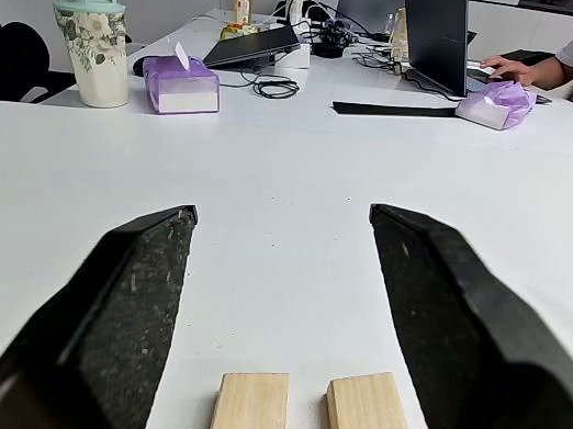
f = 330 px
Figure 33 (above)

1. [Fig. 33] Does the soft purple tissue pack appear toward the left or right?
left
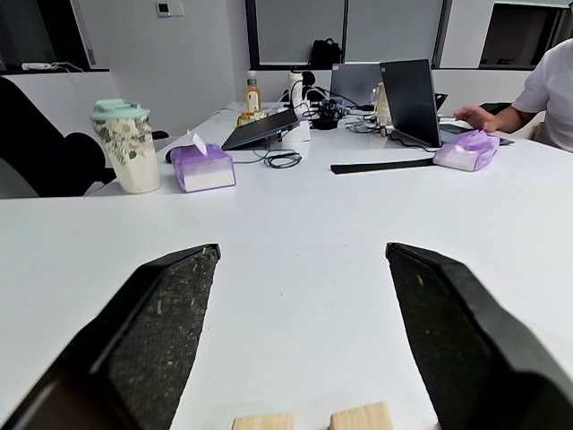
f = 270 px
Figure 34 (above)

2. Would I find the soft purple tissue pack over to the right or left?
right
